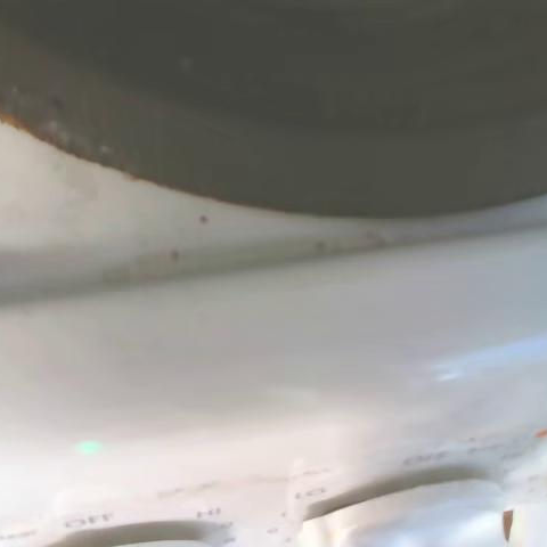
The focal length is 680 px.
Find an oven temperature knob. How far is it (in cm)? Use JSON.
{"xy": [458, 513], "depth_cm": 14.9}
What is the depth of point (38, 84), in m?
0.115
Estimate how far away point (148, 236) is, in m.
0.120
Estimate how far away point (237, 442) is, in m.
0.116
